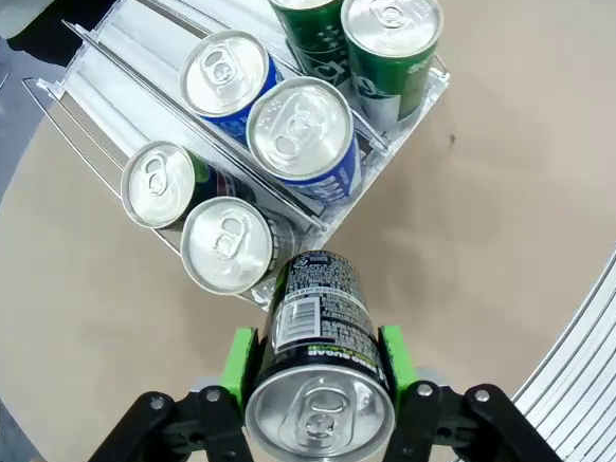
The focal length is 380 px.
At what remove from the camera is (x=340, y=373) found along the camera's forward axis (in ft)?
0.353

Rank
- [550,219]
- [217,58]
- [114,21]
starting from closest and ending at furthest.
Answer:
[217,58]
[550,219]
[114,21]

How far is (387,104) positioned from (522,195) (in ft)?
0.492

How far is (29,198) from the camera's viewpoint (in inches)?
15.07

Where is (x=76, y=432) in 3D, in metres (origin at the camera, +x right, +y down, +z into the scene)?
(-0.289, 0.250, 0.363)

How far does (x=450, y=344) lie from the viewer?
0.971 feet

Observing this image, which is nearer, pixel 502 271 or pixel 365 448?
pixel 365 448

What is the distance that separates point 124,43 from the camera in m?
0.358

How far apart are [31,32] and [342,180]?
0.516 meters

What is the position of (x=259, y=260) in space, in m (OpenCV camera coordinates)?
(-0.025, 0.016, 0.199)

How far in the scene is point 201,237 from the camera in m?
0.203

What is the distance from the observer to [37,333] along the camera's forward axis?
375 mm

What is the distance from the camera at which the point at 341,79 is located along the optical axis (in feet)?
0.885

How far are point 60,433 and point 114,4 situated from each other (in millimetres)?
543

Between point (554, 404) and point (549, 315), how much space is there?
0.726ft

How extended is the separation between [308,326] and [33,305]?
42.4 centimetres

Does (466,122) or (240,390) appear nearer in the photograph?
(240,390)

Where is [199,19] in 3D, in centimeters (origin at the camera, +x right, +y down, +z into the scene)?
(-11.4, -21.9, 34.3)

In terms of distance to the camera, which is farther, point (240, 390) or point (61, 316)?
point (61, 316)

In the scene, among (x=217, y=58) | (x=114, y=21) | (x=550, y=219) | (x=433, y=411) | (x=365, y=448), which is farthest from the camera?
(x=114, y=21)

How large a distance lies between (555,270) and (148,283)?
14.73 inches

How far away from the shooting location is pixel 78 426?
14.27 inches

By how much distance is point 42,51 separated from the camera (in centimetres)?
43.2
